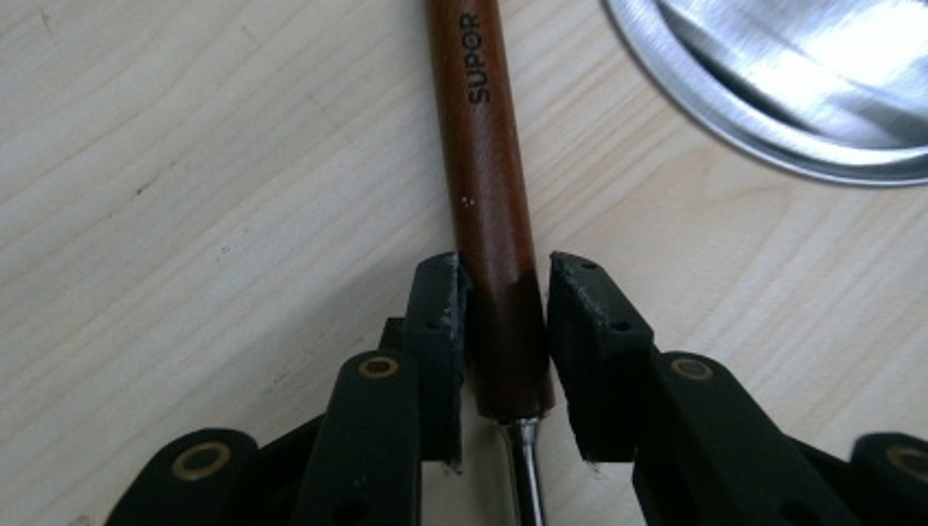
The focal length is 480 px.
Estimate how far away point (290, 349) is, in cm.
11.5
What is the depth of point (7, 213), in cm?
11.6
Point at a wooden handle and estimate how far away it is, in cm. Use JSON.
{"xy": [489, 187], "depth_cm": 9.3}
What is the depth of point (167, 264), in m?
0.116
